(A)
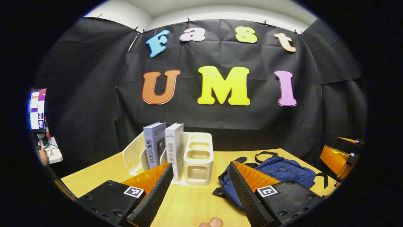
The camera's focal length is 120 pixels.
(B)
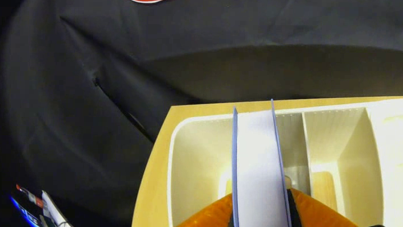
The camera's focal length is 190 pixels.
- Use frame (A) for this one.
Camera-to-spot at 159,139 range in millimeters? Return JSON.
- {"estimate_mm": 421}
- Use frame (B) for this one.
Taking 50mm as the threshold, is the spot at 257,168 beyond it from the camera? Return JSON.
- {"estimate": true}
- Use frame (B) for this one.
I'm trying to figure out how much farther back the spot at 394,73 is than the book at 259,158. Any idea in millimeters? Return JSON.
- {"estimate_mm": 99}
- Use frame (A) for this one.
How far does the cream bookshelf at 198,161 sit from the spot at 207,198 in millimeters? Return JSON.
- {"estimate_mm": 157}
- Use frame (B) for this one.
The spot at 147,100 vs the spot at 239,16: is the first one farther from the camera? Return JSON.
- {"estimate": true}
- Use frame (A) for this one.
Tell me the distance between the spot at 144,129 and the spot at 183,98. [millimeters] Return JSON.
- {"estimate_mm": 445}
